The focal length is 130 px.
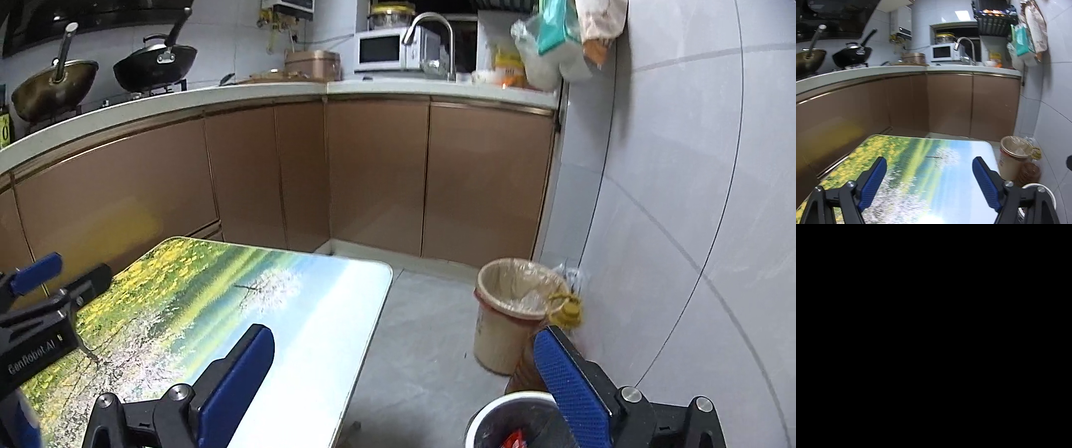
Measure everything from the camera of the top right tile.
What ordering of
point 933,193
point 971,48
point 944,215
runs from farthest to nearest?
point 971,48 > point 933,193 > point 944,215

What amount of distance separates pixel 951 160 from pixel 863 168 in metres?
0.320

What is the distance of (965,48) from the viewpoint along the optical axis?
1.664 m

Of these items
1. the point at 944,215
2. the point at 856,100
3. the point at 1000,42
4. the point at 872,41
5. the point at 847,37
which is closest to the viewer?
the point at 944,215

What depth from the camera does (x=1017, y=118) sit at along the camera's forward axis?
3.276ft

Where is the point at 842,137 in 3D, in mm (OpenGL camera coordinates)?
(-417, -110, -463)

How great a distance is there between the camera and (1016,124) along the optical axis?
102.0 centimetres

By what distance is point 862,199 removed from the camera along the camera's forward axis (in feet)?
0.180

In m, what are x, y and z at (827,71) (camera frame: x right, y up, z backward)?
(-0.881, 0.368, -0.752)

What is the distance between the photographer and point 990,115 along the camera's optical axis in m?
1.131

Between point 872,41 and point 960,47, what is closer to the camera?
point 872,41

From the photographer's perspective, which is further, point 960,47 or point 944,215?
point 960,47

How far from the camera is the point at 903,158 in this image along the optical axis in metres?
0.439

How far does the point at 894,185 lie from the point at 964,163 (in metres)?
0.239

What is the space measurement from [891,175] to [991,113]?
1.045 meters

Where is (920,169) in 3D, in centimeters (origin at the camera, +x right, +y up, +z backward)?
(-4.4, -18.6, -38.5)

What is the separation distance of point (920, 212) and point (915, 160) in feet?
0.681

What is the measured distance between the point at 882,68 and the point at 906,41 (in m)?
1.341

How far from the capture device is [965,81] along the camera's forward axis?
1131 mm

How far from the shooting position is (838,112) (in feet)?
1.436

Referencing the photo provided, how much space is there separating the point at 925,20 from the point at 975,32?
77.4 cm

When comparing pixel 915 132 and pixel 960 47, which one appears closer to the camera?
pixel 915 132

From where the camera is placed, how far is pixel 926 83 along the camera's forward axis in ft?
4.124
